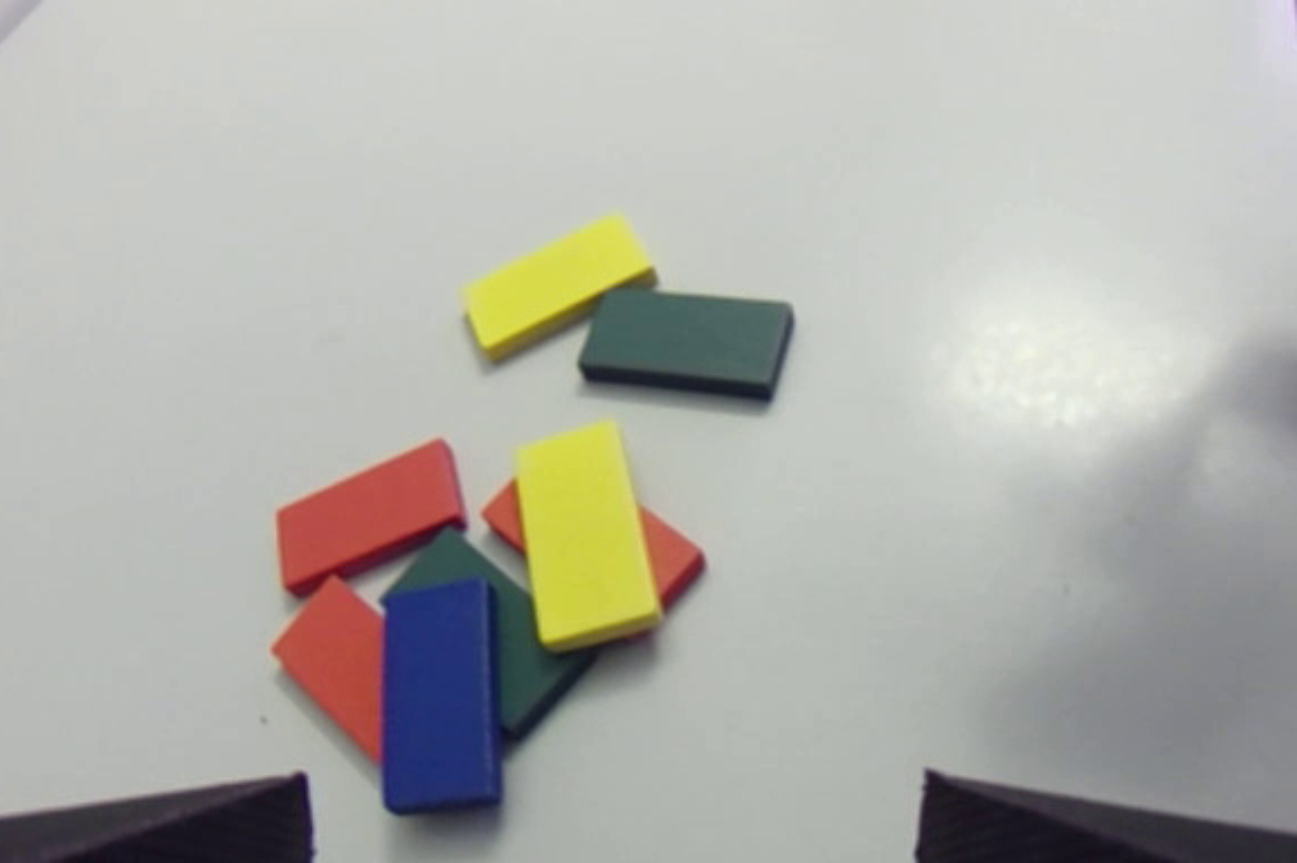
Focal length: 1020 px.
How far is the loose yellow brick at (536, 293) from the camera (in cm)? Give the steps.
Real size ≈ 4.3 cm
Endpoints: (469, 330), (637, 240)
Apparent size = √((637 − 469)² + (330 − 240)²) = 191 px
Distance from the camera = focal length × real size ÷ apparent size = 1020 × 4.3 ÷ 191 = 23.0 cm
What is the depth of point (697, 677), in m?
0.177
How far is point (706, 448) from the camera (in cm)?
19.9
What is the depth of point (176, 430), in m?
0.249
